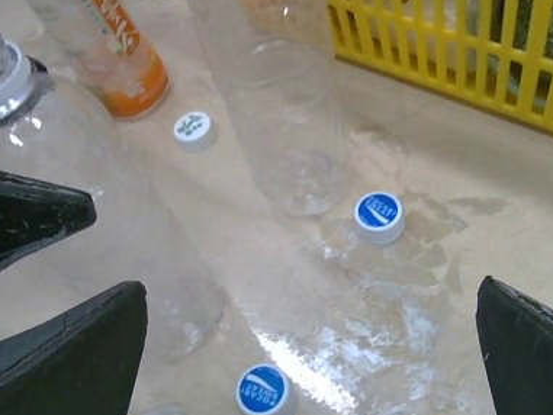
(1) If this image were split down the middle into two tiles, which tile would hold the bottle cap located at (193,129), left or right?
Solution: Left.
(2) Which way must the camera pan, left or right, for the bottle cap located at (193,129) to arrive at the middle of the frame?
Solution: Left.
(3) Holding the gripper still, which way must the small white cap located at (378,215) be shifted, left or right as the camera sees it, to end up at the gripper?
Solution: Left.
